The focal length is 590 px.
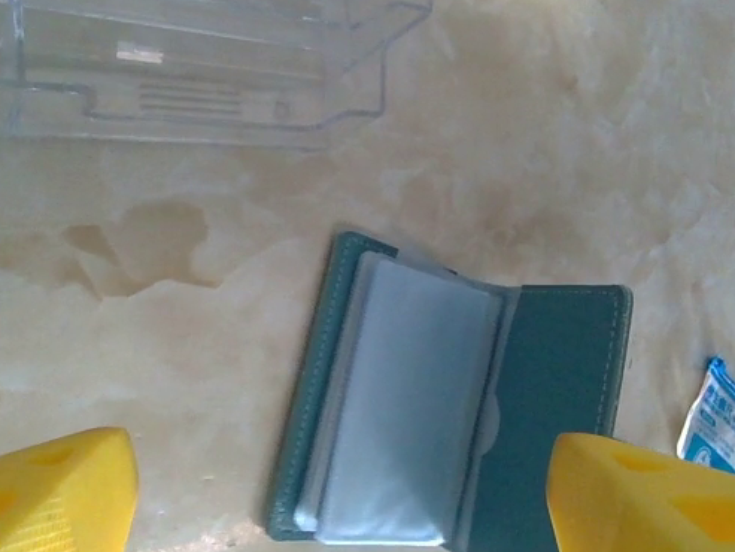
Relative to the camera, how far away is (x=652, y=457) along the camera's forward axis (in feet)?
0.274

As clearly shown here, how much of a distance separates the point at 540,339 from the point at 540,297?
0.016 metres

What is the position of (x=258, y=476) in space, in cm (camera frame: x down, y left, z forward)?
(6.5, 3.5, 19.1)

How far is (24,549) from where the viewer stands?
62 millimetres

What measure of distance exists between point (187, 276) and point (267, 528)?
0.087m

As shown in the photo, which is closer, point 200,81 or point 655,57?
point 200,81

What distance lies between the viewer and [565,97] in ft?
0.932

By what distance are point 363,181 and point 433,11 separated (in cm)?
7.8

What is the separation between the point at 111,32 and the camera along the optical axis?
0.511ft

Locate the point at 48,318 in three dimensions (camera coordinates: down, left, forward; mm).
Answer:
(11, 84, 151)

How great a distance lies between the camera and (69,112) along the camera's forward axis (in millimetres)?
151

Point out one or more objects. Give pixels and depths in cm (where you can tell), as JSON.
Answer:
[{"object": "clear plastic tray", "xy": [139, 66]}, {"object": "small blue-and-white packet", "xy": [732, 430], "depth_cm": 39.9}]

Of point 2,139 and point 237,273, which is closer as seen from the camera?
point 2,139

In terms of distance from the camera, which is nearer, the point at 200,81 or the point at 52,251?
the point at 52,251

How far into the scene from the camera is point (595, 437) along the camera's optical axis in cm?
9.0

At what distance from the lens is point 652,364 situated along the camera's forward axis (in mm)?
343

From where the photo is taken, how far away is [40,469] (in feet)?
0.247

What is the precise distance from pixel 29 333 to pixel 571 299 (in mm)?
171
